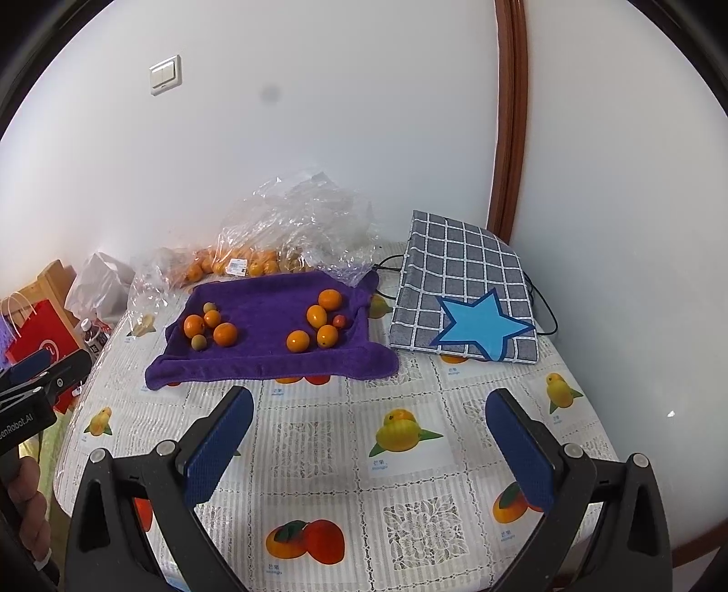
### Find the distance between the surface at (268, 219) and the camera.
22.8 inches

### How far into the scene is the surface at (276, 257), counting from the camera?
23.0 inches

### Please verify whether the lens is less than 10 inches from the surface at (197, 242). Return a boolean.
false

### The surface at (268, 219) from the surface at (489, 514), distance?
25.8 inches

### Distance of the surface at (197, 242) relative to the surface at (276, 257)?
10.4 inches

